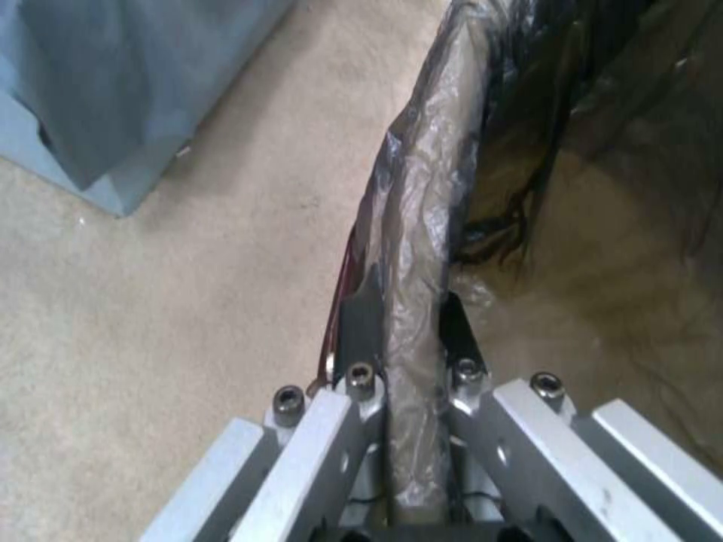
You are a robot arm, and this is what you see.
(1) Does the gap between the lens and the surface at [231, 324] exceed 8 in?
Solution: Yes.
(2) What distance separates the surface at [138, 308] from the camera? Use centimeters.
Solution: Approximately 45.2 cm.
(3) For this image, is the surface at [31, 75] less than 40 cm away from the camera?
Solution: Yes.
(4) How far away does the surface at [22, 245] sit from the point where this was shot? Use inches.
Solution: Approximately 17.6 in.
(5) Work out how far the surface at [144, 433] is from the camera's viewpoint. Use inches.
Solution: Approximately 15.5 in.
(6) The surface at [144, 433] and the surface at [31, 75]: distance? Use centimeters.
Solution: Approximately 27.0 cm.
